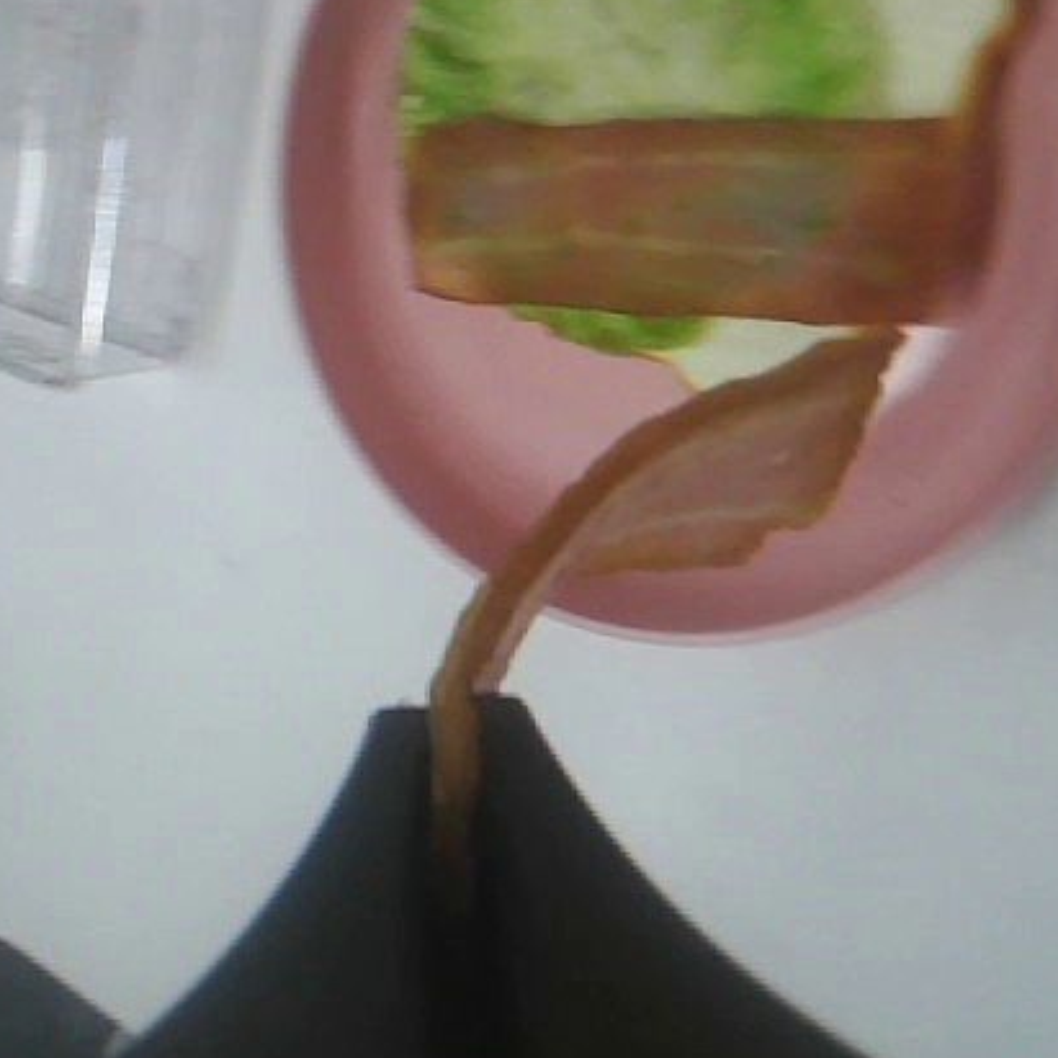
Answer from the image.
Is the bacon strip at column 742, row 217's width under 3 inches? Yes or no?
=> Yes.
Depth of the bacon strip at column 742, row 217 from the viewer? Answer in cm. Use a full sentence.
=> The camera is separated from the bacon strip at column 742, row 217 by 27.8 centimetres.
